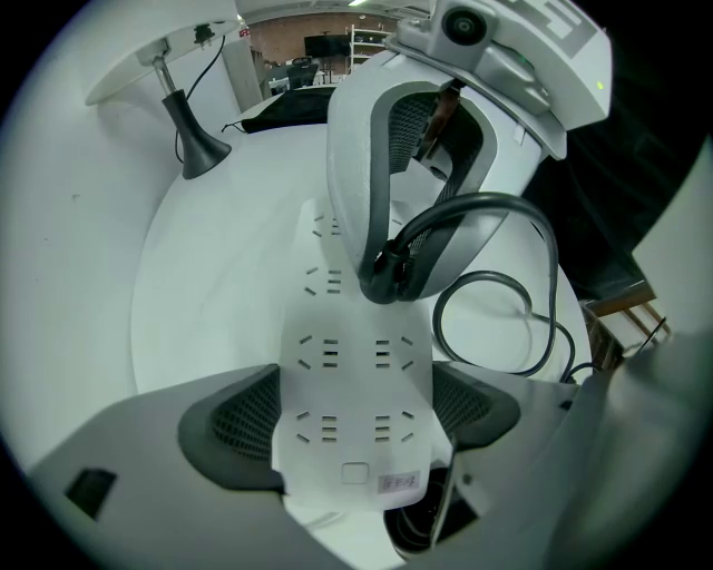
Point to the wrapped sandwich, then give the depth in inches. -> Not visible.
Between point (287, 389) and the power strip at (354, 400), what's the distance? Answer in inches. -> 1.6in.
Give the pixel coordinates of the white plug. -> No white plug visible.
Going by depth from the camera, is point (416, 303) the nearer one relative to point (499, 311)? Reply YES or NO. -> YES.
Give the depth of point (404, 434) relative to the camera. Answer in inches. -> 3.0in.
